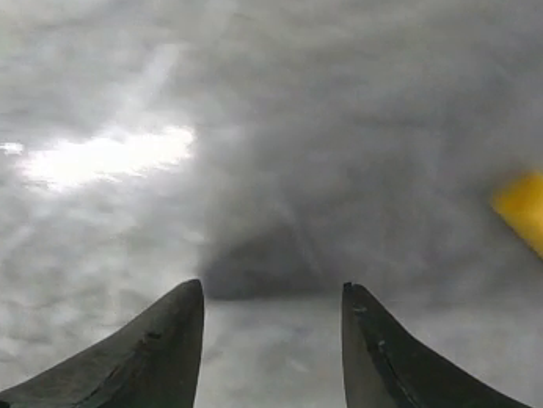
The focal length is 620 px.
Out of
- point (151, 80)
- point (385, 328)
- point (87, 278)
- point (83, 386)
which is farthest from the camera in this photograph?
point (87, 278)

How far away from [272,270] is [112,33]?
6.5 centimetres

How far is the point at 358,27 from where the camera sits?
0.124 meters

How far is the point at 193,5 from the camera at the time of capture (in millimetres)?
125

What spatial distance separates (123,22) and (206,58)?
0.018m

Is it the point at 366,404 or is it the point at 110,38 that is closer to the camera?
the point at 366,404

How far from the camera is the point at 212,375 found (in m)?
0.168

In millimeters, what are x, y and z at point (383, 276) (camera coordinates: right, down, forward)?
(27, 18, 148)

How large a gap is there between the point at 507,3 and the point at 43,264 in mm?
123

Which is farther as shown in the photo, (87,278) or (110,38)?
(87,278)

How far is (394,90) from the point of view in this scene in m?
0.128

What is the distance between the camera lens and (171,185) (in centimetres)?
14.3

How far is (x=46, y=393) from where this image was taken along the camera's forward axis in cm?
8.3

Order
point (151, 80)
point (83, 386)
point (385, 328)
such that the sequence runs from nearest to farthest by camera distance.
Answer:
point (83, 386) < point (385, 328) < point (151, 80)

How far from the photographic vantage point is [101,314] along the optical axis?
0.532 feet

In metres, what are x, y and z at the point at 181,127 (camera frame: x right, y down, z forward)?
(-0.020, -0.017, 0.137)

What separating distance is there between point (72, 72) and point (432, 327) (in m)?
0.104

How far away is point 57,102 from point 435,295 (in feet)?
0.324

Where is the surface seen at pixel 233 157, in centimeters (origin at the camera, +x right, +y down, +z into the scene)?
(-0.9, -1.0, 13.9)

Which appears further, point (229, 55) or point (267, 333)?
point (267, 333)

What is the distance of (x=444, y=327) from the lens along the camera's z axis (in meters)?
0.153

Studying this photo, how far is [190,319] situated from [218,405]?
0.167ft

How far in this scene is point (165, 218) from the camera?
0.147 m
